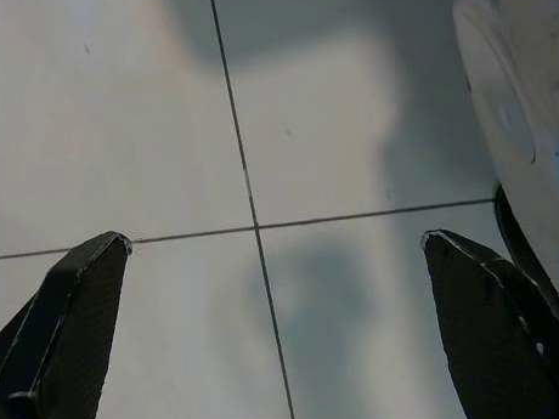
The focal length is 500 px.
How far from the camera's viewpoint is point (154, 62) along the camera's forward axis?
18.80 inches

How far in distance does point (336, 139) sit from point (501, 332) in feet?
1.231

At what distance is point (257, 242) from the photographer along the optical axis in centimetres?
49.6

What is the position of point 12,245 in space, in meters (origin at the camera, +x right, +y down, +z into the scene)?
(-0.322, 0.044, 0.582)

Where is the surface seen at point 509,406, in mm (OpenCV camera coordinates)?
(36, 31, 83)

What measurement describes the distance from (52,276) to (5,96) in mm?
543

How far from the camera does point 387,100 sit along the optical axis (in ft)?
1.416

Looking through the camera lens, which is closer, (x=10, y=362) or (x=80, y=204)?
(x=10, y=362)

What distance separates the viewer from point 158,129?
49.3 centimetres

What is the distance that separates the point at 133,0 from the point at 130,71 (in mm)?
66

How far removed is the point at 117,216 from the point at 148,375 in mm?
189

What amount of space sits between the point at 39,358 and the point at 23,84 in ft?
1.778

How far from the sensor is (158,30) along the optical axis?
18.45 inches

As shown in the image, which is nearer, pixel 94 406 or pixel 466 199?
pixel 94 406

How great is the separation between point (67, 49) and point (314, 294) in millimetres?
356

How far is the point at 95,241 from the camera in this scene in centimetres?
10.5

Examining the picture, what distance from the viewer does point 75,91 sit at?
1.670 ft

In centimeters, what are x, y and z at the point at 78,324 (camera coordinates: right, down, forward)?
(-3.3, 1.9, 8.0)

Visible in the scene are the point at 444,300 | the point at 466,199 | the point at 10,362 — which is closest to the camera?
the point at 10,362

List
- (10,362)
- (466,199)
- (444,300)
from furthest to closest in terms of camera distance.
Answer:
1. (466,199)
2. (444,300)
3. (10,362)

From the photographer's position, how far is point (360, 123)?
0.442 metres

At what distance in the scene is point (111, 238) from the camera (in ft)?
0.340

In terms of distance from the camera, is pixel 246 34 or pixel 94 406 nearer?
pixel 94 406
